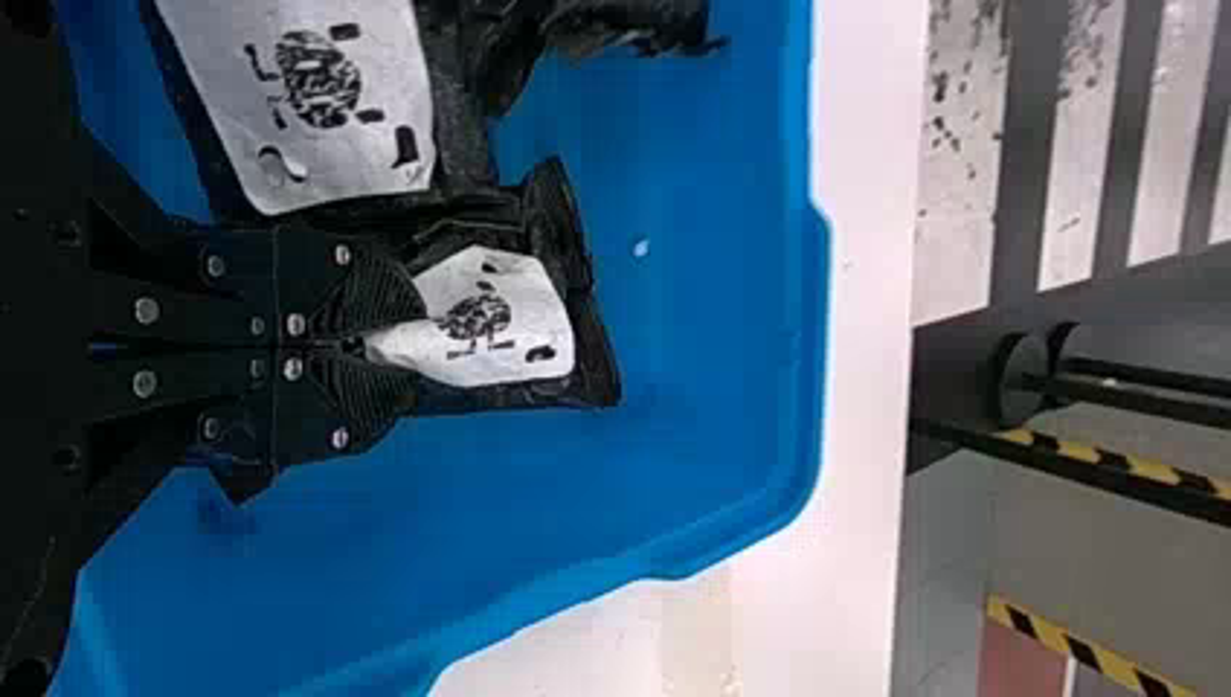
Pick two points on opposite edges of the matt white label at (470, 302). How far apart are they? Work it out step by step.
Physical size: about 4.1 cm
Opposite edges: (470, 248), (470, 384)
Size in pixels = 384 - 248 = 136 px
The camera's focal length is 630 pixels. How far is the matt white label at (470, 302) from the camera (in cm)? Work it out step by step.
Distance from the camera = focal length * physical size / size in pixels = 630 * 4.1 / 136 = 19.0 cm
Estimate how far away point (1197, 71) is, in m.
2.541
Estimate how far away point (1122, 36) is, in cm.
212.5
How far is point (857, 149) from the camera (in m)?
0.342
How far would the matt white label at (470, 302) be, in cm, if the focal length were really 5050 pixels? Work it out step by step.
Distance from the camera = focal length * physical size / size in pixels = 5050 * 4.1 / 136 = 152.2 cm
